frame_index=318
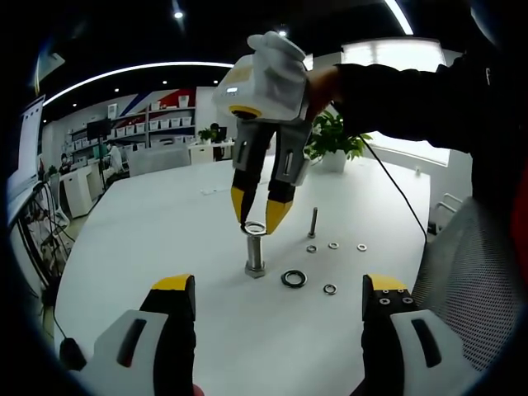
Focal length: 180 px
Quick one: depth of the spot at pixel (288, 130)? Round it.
6 inches
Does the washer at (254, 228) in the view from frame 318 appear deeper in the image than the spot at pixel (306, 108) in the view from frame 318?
yes
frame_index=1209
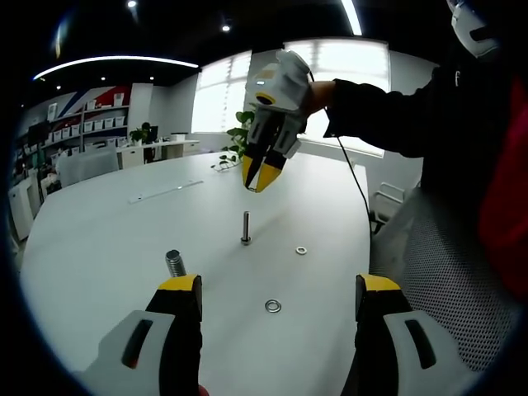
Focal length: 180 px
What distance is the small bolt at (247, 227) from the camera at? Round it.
12 inches
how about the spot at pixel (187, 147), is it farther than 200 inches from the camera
no
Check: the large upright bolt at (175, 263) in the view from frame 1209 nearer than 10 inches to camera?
yes
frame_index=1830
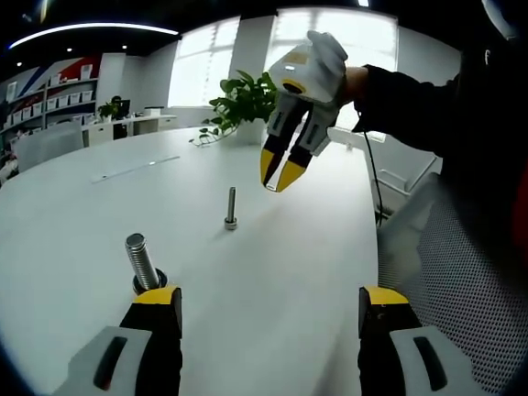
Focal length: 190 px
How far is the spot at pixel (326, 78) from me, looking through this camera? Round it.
6 inches
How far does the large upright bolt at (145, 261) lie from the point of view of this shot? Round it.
5 inches
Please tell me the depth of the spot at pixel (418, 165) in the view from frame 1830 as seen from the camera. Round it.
71 inches
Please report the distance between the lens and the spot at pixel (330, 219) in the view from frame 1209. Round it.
17 inches
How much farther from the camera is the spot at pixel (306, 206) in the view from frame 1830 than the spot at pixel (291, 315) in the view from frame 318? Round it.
8 inches
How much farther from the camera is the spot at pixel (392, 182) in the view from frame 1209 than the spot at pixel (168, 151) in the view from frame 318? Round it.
38 inches
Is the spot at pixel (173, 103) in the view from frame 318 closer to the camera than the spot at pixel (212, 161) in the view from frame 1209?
no
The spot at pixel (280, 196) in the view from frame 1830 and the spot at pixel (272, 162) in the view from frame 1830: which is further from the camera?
the spot at pixel (280, 196) in the view from frame 1830
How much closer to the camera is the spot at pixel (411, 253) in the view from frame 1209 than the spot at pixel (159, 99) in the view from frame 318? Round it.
145 inches
